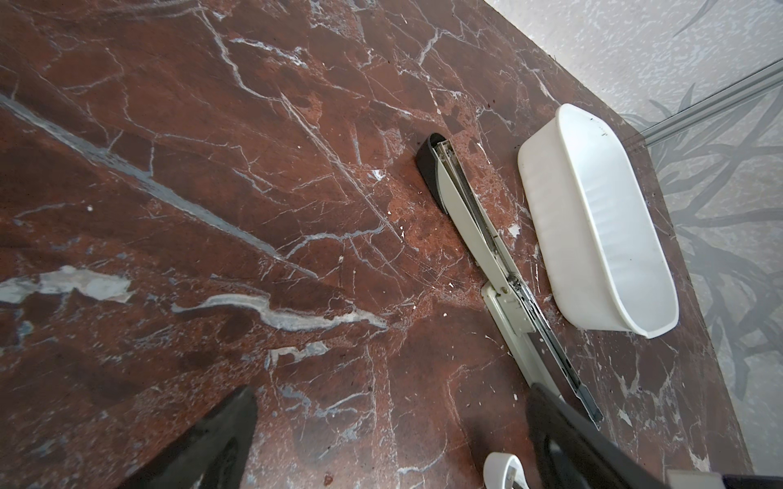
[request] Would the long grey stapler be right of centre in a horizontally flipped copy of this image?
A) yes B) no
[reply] B)
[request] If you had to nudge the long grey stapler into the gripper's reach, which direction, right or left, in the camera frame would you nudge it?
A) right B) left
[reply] B)
